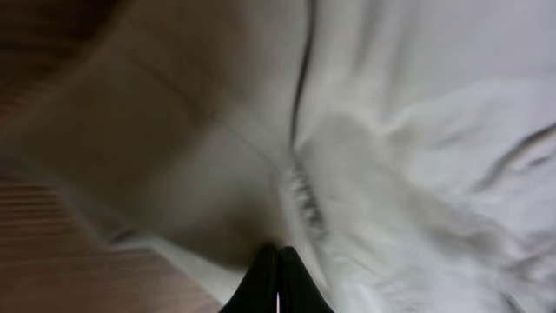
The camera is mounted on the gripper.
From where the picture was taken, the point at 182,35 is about 9.8 centimeters away.
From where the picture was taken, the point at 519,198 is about 18.7 centimeters away.
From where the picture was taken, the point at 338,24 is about 10.7 centimeters away.
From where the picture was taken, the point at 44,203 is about 11.5 centimeters away.
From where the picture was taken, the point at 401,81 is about 12.7 centimeters away.
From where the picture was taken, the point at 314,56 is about 11.1 centimeters away.
